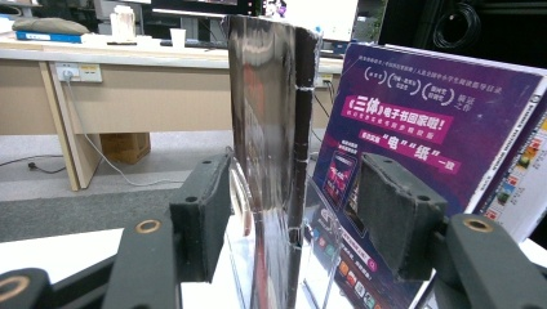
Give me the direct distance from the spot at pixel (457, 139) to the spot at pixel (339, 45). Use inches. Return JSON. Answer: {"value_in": 74.7}
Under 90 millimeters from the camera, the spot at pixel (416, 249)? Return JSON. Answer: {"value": true}
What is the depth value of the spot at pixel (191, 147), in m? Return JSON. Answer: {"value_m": 2.110}
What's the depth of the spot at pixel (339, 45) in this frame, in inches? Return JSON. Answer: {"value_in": 75.9}
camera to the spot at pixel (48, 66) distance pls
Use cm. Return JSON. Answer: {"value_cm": 120.6}
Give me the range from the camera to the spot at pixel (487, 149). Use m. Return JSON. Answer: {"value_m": 0.193}
